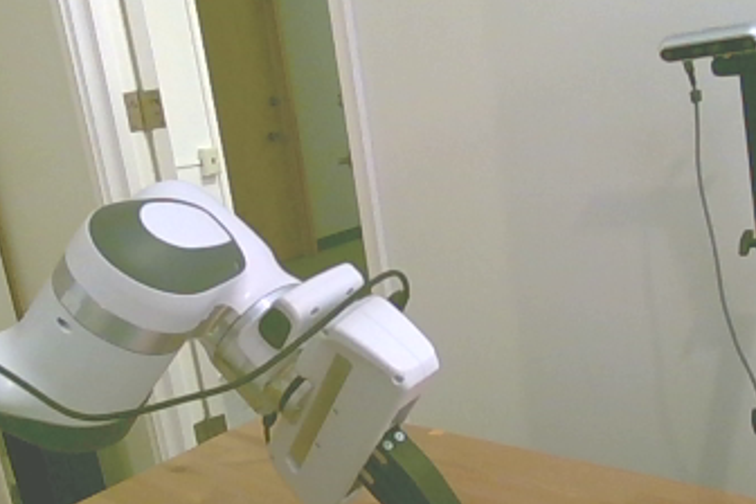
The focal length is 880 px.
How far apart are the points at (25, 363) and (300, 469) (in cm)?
20.5
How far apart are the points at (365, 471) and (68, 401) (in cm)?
19.9
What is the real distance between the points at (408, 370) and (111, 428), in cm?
20.9
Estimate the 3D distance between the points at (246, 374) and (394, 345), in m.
0.120
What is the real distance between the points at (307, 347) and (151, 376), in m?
0.105
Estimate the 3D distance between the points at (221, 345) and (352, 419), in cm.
10.6
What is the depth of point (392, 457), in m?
0.584
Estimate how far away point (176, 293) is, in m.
0.538
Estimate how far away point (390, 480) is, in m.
0.596
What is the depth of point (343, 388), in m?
0.577
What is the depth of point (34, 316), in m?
0.558
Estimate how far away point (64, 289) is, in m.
0.540
